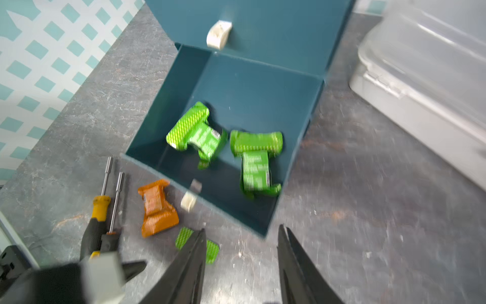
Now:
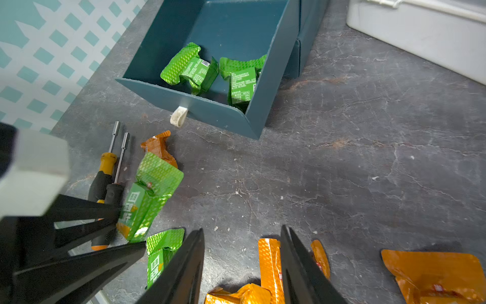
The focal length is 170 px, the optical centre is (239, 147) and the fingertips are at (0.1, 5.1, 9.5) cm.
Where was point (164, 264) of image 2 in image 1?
out of view
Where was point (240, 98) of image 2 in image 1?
[253, 185]
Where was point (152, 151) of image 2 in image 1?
[151, 200]
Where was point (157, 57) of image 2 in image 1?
[163, 111]
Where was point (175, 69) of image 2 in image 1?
[182, 132]
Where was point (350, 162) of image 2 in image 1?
[347, 235]
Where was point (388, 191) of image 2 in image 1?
[379, 269]
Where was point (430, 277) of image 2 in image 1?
out of view
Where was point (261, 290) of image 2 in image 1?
out of view
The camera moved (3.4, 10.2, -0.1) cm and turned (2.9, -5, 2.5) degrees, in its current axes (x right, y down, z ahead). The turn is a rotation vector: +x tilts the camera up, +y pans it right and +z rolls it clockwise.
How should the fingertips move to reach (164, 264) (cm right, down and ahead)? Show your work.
In image 1: out of view, so can't triangulate
Depth ~ 22.5 cm
Right of the camera ~ -9.9 cm
Down from the camera ~ 14.5 cm
From the fingertips = (right, down, depth) - fingertips = (-9.9, 14.5, 22.5) - (0.1, 5.1, 9.5) = (-10.0, 9.4, 13.0) cm
Between the fingers? no
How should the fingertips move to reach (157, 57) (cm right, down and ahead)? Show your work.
In image 1: (163, 111)
Lens distortion: small
With the camera's turn undone = (163, 111) rotated by (-2.9, 5, -2.5) degrees = (180, 124)
Parallax in y = 124 - 57 = 67 px
Pixels from centre = 124 - 147 = -23 px
Depth = (focal length * move down - pixels from centre * move ahead) / parallax = (170 * 10.2 - (-23) * (-0.1)) / 67 = (1734 - 2.3) / 67 = 1731.7 / 67 = 25.8 cm
Right of the camera ~ -12.3 cm
Down from the camera ~ -12.6 cm
From the fingertips = (right, down, depth) - fingertips = (-12.3, -12.6, 25.8) - (0.1, 5.1, 9.5) = (-12.4, -17.7, 16.3) cm
Between the fingers? no
